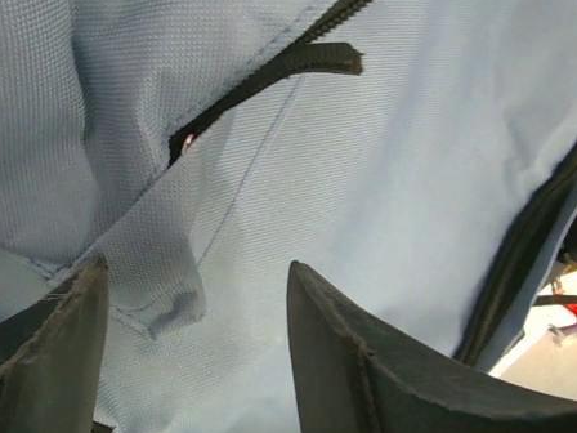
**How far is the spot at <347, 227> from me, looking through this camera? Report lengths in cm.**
Depth: 23.3 centimetres.

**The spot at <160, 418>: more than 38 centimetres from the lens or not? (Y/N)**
N

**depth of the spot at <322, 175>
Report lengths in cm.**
Approximately 21.4 centimetres.

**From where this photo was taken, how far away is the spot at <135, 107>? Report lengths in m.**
It's 0.126 metres away.

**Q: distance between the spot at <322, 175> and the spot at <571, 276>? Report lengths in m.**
The distance is about 0.377 metres.

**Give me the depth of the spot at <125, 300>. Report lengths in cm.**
Depth: 15.7 centimetres.

